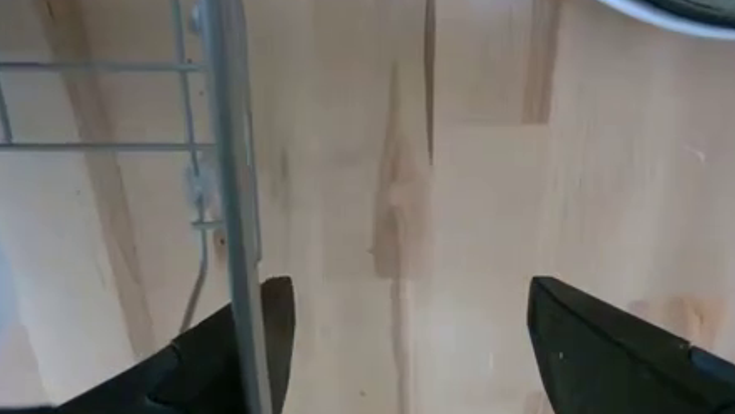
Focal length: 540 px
the camera and the spot at (111, 366) more than 40 cm apart? Reply YES or NO.
Answer: NO
What's the range from the camera to the spot at (674, 324), in centimetres? Just the number.
Answer: 23.8
What is the distance between the spot at (291, 389) and the spot at (674, 324), measured point to point, in centimetres? Just the number.
Answer: 17.3
Estimate how far from the lens the spot at (720, 72) is. Give it in centimetres. Just the number.
Answer: 19.3
which is nearer, the spot at (508, 343) or the spot at (234, 368)
Answer: spot at (234, 368)
I wonder if the spot at (121, 30) is further away from the camera than the spot at (291, 389). Reply YES or NO.
Answer: NO
how far is it the spot at (111, 366) to the spot at (720, 72)
Give it in centimetres. Just the number.
Answer: 27.2
